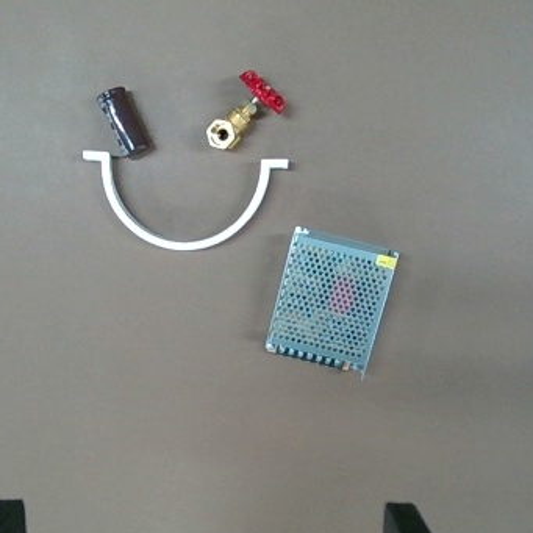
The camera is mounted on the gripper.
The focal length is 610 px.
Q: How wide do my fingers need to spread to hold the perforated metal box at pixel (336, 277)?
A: 10.1 centimetres
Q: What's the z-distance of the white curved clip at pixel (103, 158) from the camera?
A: 58.5 centimetres
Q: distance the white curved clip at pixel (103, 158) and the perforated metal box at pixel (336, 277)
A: 25.2 centimetres
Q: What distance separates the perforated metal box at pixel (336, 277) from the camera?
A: 58.3 centimetres
